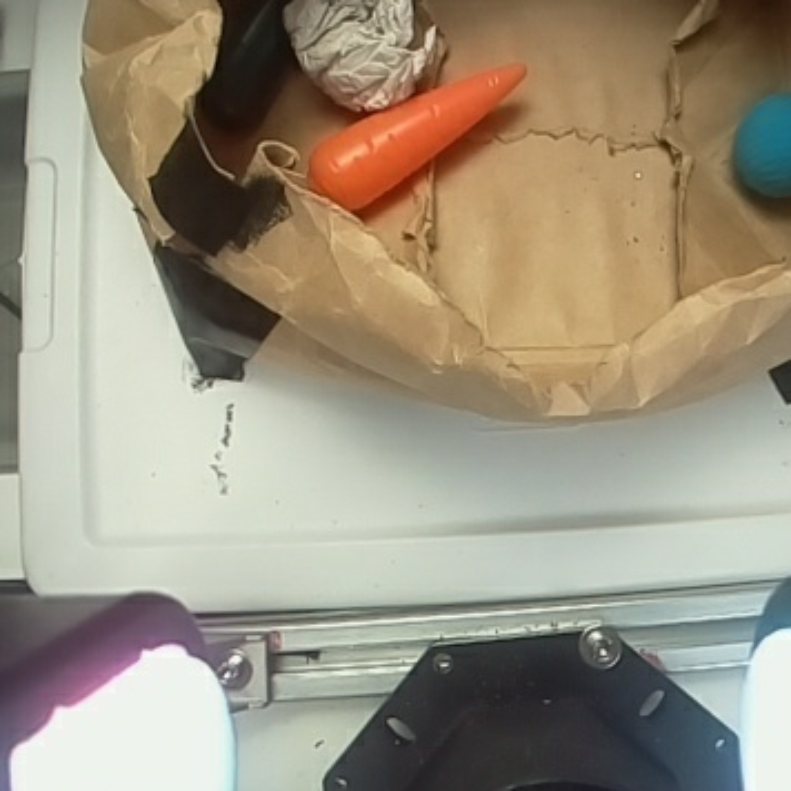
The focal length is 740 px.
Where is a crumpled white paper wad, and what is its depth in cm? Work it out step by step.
Pixel: (365, 34)
Opposite edges: (306, 75), (419, 7)
Apparent size = √((419 − 306)² + (75 − 7)²) = 132 px
Physical size ≈ 5.2 cm
Depth = focal length × physical size ÷ apparent size = 740 × 5.2 ÷ 132 = 29.2 cm
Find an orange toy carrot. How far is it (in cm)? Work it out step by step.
Pixel: (421, 134)
Opposite edges: (405, 100), (432, 161)
Apparent size = √((432 − 405)² + (161 − 100)²) = 67 px
Physical size ≈ 2.6 cm
Depth = focal length × physical size ÷ apparent size = 740 × 2.6 ÷ 67 = 28.7 cm
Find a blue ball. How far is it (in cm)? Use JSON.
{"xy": [789, 143], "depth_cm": 27.2}
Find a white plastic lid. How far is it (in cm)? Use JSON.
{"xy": [512, 487], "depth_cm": 29.4}
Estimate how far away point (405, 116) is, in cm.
28.7
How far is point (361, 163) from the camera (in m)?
0.29
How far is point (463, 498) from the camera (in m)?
0.29
